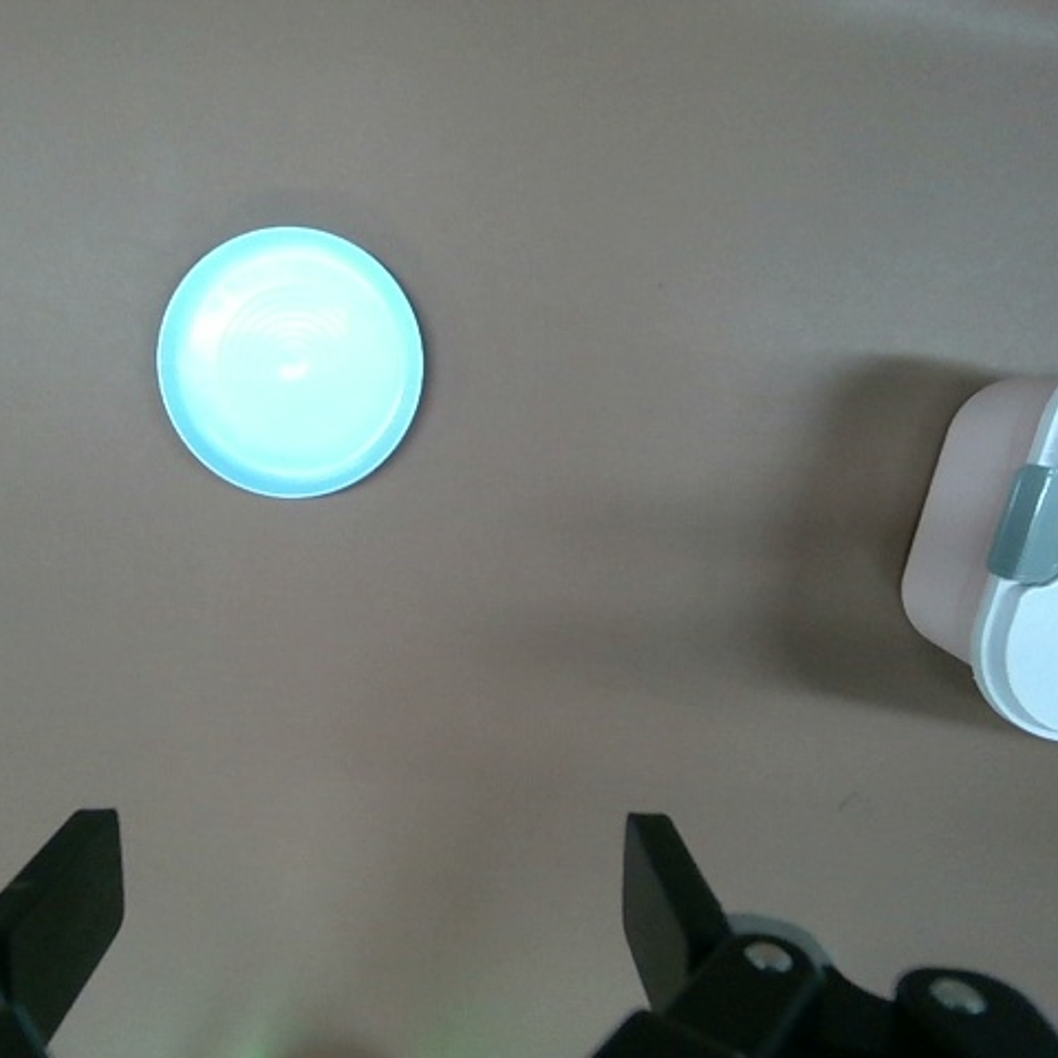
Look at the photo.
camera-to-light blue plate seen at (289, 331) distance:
59.7 cm
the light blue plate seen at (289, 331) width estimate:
18.2 cm
